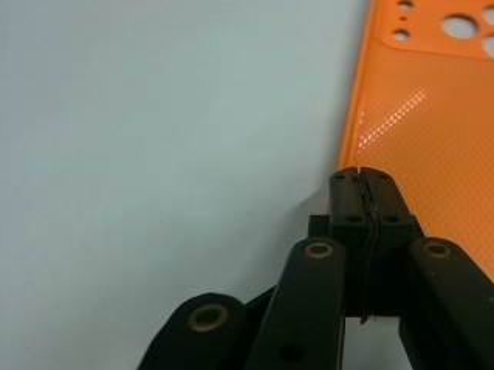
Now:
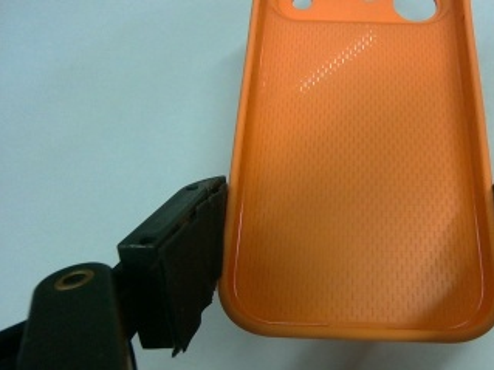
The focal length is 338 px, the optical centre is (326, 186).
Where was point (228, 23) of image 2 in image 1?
out of view
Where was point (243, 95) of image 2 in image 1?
moved
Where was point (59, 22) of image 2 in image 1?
out of view
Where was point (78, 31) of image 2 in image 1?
out of view
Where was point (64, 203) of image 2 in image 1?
[27, 109]
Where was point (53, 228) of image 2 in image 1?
[8, 133]
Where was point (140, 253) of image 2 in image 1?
on the gripper
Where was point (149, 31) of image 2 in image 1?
out of view
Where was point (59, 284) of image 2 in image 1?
on the gripper
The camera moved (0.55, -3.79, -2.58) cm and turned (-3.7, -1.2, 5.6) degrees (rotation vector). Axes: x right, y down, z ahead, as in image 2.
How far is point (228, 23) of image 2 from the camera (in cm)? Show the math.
Match in image 1: out of view, so can't triangulate
Depth by eye ≈ 20.4 cm
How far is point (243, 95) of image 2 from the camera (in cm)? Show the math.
Match in image 1: it moved, so can't triangulate
Depth by eye ≈ 10.1 cm
